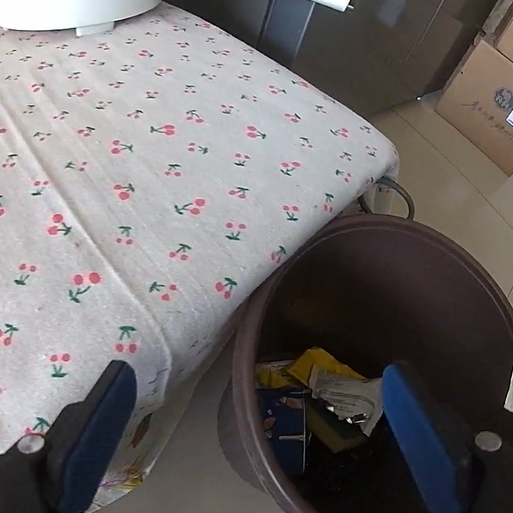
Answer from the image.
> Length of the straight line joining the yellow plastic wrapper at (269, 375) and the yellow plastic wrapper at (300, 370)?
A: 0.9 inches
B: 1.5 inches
B
